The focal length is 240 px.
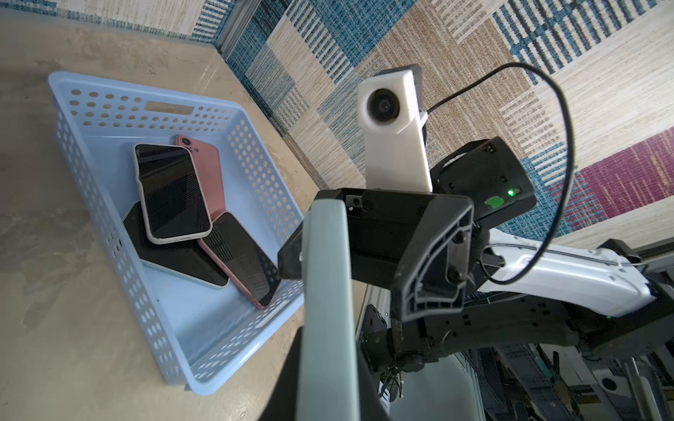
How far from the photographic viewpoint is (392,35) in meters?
0.514

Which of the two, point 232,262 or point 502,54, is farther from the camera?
point 502,54

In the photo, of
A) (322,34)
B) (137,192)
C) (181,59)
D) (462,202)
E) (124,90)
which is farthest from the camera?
(322,34)

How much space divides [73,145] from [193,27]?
0.480 metres

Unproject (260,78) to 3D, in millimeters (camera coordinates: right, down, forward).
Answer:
(-183, -325, 652)

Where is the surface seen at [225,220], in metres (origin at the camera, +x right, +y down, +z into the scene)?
(-0.161, 0.024, 0.376)

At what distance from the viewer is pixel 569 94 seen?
454mm

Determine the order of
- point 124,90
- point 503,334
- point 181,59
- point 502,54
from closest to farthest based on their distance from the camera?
point 124,90 → point 503,334 → point 502,54 → point 181,59

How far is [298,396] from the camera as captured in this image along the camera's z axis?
53mm

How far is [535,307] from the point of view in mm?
359

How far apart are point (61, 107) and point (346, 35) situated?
1.701ft

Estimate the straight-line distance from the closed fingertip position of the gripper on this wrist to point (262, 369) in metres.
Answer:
0.298

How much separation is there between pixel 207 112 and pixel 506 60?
1.867 feet

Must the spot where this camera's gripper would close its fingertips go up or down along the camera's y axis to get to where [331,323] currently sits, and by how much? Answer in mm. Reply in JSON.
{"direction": "up", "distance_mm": 22}

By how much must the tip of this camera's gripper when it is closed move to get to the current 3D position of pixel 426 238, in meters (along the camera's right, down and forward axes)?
(0.054, -0.033, 0.033)

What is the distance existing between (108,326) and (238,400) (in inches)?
6.48

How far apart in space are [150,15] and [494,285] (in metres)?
0.727

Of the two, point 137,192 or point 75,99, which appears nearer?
point 75,99

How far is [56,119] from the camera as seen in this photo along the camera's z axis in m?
0.290

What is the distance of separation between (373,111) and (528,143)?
530mm

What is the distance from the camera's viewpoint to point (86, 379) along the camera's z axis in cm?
21.3

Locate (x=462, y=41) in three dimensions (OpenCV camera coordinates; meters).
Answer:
(0.276, -0.310, 0.478)

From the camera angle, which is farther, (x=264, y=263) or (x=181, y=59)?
(x=181, y=59)

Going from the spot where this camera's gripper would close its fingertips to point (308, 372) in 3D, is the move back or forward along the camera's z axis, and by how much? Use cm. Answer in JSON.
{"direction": "back", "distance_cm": 4.2}

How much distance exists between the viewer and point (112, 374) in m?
0.226

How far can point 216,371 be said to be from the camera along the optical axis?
22.7 cm

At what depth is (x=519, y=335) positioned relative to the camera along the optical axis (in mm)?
357
